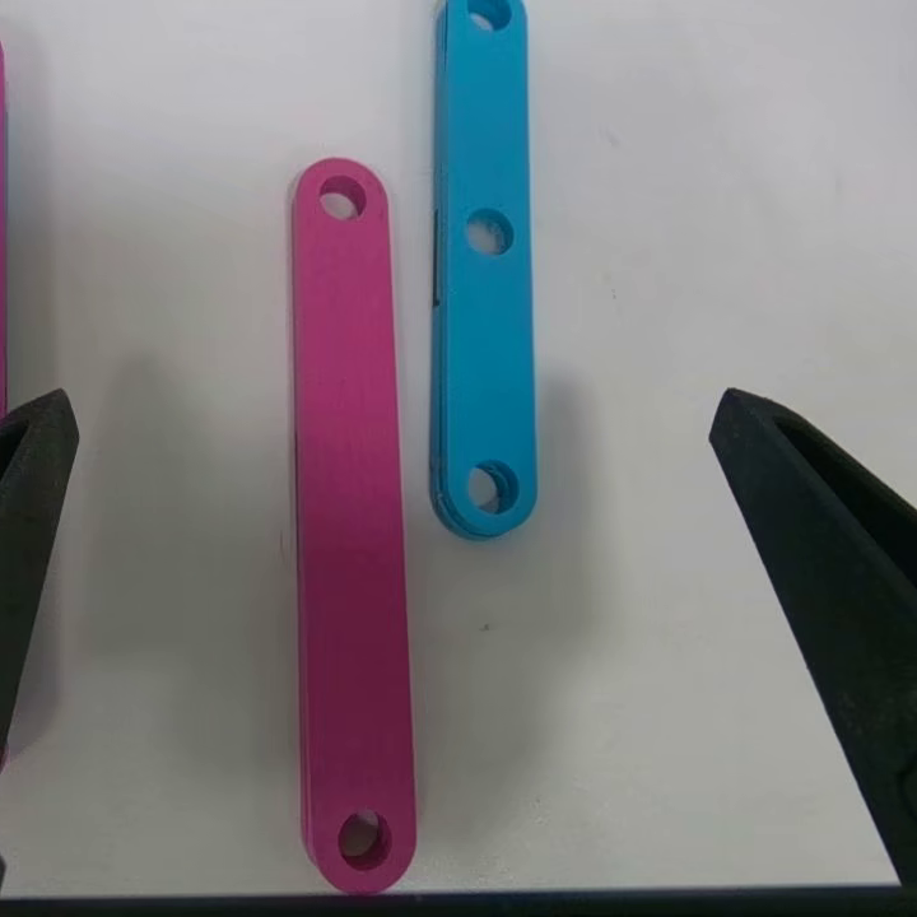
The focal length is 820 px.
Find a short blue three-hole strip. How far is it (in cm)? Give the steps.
Position in the image: (484, 279)
Opposite edges: (433, 270), (531, 270)
Size in pixels = 531 − 433 = 98 px
Actual size ≈ 2.0 cm
Distance = focal length × actual size ÷ size in pixels = 820 × 2.0 ÷ 98 = 16.7 cm
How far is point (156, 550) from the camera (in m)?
0.140
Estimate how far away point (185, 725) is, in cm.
13.6
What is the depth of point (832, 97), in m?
0.201
